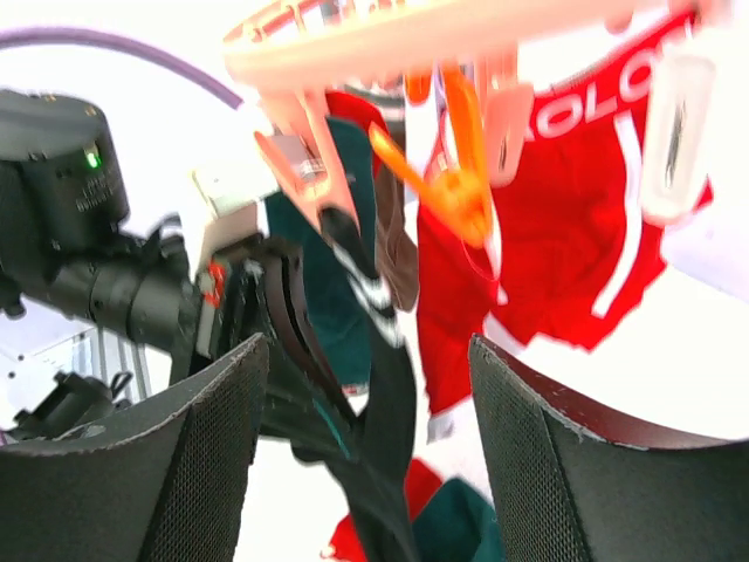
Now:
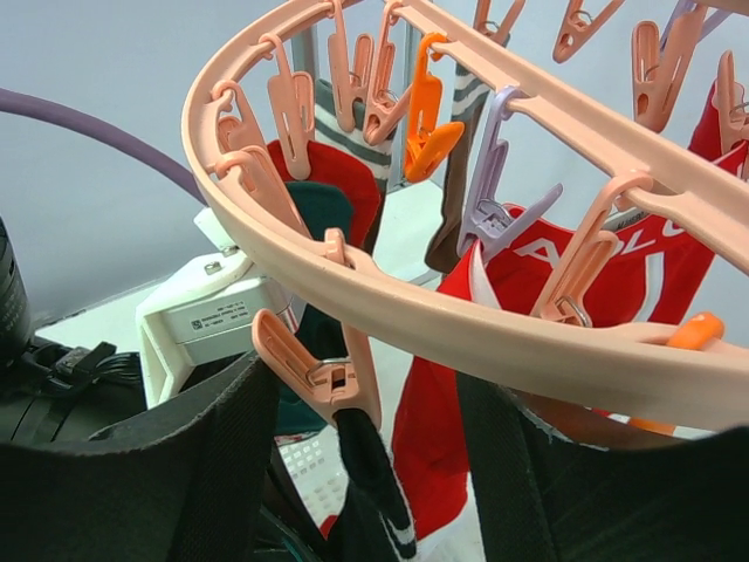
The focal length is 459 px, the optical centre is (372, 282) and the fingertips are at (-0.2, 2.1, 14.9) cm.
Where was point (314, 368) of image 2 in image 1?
[299, 176]
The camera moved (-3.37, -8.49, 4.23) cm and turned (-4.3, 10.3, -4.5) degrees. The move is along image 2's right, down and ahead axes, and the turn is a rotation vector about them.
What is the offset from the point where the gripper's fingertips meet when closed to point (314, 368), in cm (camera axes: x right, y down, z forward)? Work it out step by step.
In image 1: (299, 176)
Lens distortion: small
Without the rotation = (299, 176) rotated by (4.3, -10.3, 4.5) degrees = (219, 124)
Shift in y = 124 - 368 = -244 px
Pixels from centre = 124 - 282 = -158 px
Depth = (focal length * move down - pixels from centre * move ahead) / shift = (459 * (-8.49) - (-158) * 4.23) / (-244) = (-3896.91 - (-668.34)) / (-244) = -3228.57 / (-244) = 13.2 cm
Right of the camera = (x - centre x) * depth / focal length = (314 - 372) * 13.2 / 459 = -1.7 cm
Down from the camera = (y - centre y) * depth / focal length = (368 - 282) * 13.2 / 459 = 2.5 cm
From the fingertips = (right, down, depth) - fingertips = (-1.7, 2.5, 13.2) - (-0.2, 2.1, 14.9) = (-1.5, 0.4, -1.7) cm
Between the fingers? maybe
